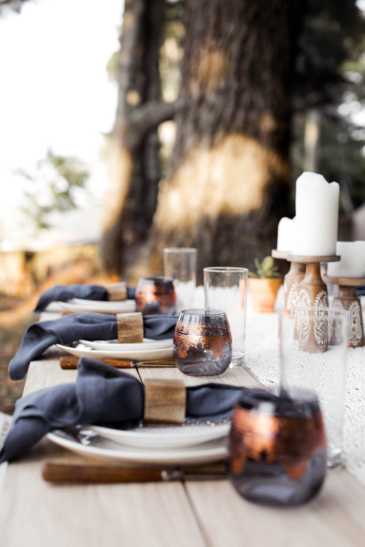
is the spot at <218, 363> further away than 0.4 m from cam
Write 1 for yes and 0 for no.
1
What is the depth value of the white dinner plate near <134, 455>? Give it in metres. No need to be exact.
Somewhere near 0.70 m.
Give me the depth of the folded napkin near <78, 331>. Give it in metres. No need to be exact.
The depth is 1.11 m.
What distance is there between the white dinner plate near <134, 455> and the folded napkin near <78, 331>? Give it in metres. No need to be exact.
Straight line: 0.44 m.
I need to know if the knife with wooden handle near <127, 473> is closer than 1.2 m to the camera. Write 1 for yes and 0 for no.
1
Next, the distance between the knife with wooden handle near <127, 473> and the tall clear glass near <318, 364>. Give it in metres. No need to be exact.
About 0.25 m, straight-line.
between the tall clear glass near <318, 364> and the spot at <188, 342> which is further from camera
Probably the spot at <188, 342>.
